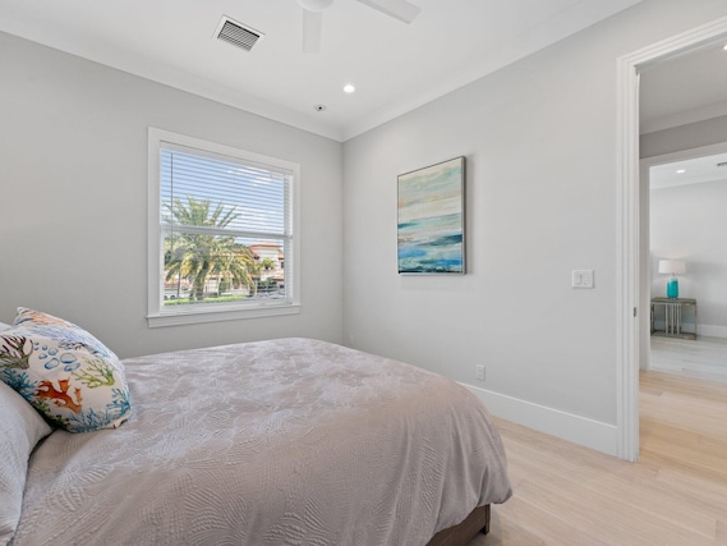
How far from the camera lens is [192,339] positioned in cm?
311

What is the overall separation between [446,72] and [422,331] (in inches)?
89.6

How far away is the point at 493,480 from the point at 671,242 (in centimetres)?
733

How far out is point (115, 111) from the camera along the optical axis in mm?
2745

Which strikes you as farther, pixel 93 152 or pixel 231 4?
pixel 93 152

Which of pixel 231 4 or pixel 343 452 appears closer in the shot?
pixel 343 452

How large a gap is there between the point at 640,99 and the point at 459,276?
2.51 meters

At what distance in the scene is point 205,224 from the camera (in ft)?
10.6

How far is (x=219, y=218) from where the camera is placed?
3315 mm

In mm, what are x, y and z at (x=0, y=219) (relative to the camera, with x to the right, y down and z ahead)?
(-2317, -343, 2332)

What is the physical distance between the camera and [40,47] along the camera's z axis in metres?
2.47

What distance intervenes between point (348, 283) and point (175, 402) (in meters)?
2.84

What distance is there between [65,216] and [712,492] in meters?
4.23

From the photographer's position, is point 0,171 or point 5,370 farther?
point 0,171

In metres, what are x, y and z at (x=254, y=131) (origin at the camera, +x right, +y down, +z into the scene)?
(-1.05, -1.38, 3.48)

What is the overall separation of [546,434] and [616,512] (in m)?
0.81

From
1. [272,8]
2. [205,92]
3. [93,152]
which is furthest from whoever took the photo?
[205,92]

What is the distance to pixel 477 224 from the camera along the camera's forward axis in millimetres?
2855

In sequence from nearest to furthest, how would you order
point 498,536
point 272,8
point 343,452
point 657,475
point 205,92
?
point 343,452 < point 498,536 < point 657,475 < point 272,8 < point 205,92

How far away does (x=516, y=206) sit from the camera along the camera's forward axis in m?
2.62

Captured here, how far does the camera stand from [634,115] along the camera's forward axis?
6.69 ft

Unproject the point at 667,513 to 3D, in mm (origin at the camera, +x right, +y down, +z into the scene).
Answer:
(1418, 1120, 1601)

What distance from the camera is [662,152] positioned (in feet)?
12.2
